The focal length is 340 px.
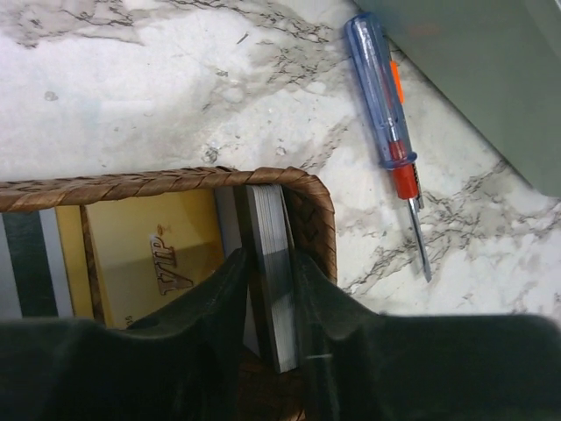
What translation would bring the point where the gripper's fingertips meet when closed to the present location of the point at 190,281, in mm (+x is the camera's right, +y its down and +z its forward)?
(-37, 13, 11)

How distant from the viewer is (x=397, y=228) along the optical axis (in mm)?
256

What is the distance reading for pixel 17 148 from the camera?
0.469ft

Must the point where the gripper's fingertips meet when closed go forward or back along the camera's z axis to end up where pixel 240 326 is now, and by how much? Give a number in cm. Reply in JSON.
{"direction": "back", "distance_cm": 3.6}

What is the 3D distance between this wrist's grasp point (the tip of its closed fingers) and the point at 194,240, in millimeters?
37

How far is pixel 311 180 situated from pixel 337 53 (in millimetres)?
126

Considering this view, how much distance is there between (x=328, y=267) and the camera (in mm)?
136

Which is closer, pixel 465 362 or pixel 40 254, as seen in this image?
pixel 465 362

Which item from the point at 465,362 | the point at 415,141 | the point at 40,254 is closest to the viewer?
the point at 465,362

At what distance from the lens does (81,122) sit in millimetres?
153

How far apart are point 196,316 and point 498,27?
19.1 cm

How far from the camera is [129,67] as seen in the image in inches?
6.30

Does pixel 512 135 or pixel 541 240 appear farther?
pixel 541 240

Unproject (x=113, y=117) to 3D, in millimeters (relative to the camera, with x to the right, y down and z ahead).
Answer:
(-79, -45, 159)

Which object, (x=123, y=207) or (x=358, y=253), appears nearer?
(x=123, y=207)

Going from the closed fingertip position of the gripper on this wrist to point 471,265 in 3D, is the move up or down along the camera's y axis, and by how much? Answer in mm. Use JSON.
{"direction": "down", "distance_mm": 28}

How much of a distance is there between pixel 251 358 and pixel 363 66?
6.92 inches

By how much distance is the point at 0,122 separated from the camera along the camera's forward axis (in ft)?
0.46

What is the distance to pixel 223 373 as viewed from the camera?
8.1 cm

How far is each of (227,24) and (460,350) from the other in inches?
7.56

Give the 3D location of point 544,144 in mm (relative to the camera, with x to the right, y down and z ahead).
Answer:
(191, -50, 248)

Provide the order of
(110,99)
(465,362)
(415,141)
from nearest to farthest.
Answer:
1. (465,362)
2. (110,99)
3. (415,141)

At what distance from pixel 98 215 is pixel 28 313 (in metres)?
0.05

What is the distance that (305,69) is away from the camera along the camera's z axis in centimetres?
20.5

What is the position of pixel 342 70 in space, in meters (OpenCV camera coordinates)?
(0.038, -0.090, 0.218)

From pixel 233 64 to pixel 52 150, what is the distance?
9.8cm

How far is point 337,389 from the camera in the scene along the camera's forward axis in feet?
0.14
